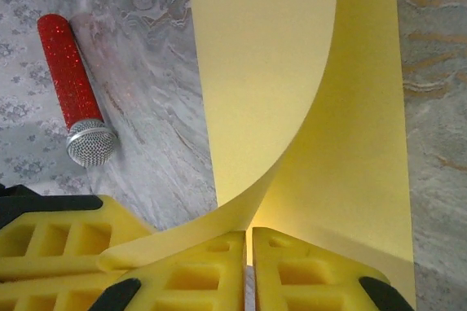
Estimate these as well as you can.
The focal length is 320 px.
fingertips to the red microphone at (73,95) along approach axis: 27.2 cm
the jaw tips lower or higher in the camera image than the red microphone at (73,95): lower
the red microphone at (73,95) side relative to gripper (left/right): left
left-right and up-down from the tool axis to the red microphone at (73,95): left 19.7 cm / down 5.3 cm
